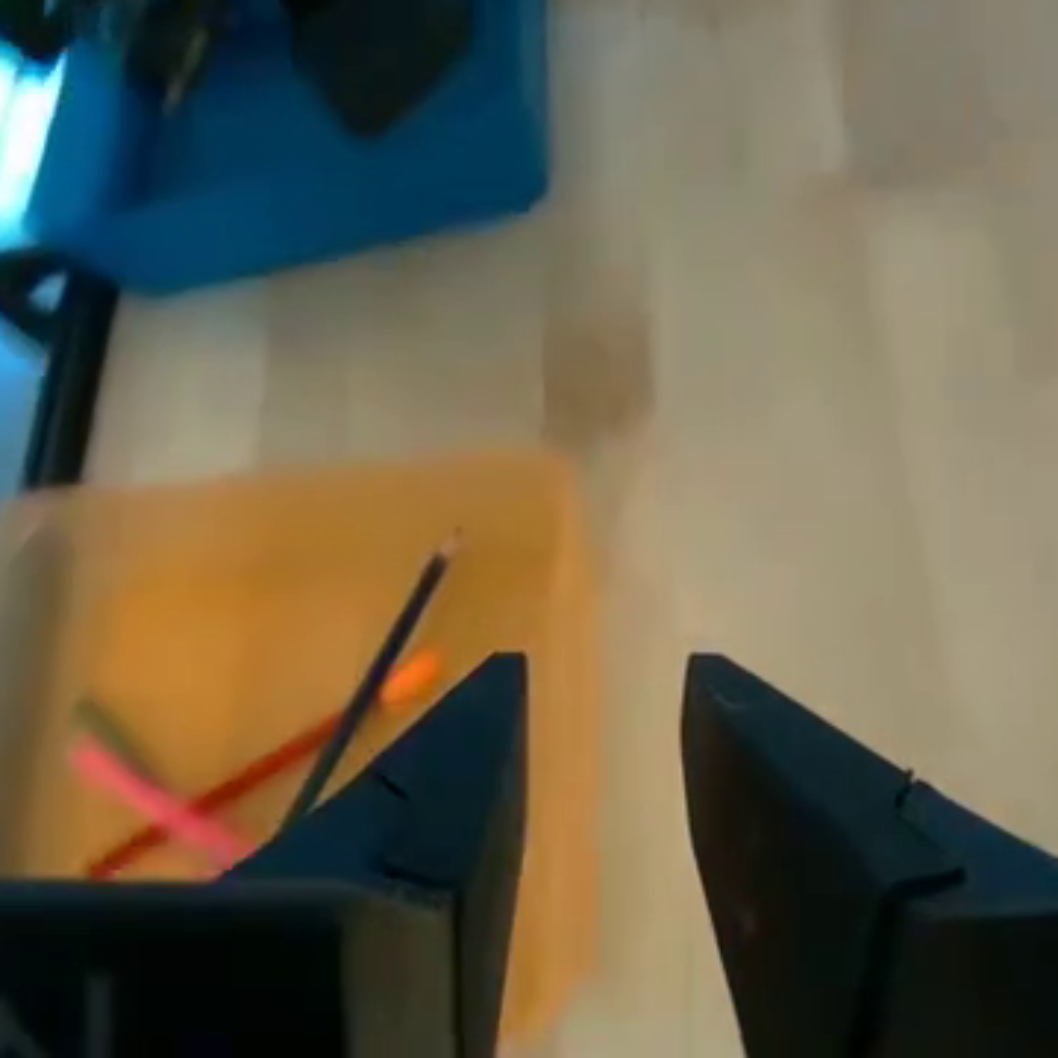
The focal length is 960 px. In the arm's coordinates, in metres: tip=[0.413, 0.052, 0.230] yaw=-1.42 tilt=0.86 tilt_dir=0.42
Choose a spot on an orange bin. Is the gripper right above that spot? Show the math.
Orange bin: at (104, 636)
Going straight down, the gripper lands at: (769, 905)
Gap right in the image ≈ -0.282 m
Gap up in the image ≈ 0.123 m
Image right, in the arm's axes = (cos(yaw), sin(yaw)) = (cos(-1.42), sin(-1.42)) = (0.150, -0.989)
Image up, in the arm's axes = (-sin(yaw), cos(yaw)) = (0.989, 0.150)
Move = gap right × image right + gap up × image up = -0.282 × (0.150, -0.989) + 0.123 × (0.989, 0.150) = (0.079, 0.297) m
Target = tip + move = (0.413, 0.052) + (0.079, 0.297) = (0.492, 0.349) m
Length of the move = √(0.079² + 0.297²) = 0.307 m
Lined up (within 0.02 m)? 0.307 ≥ 0.02, so no
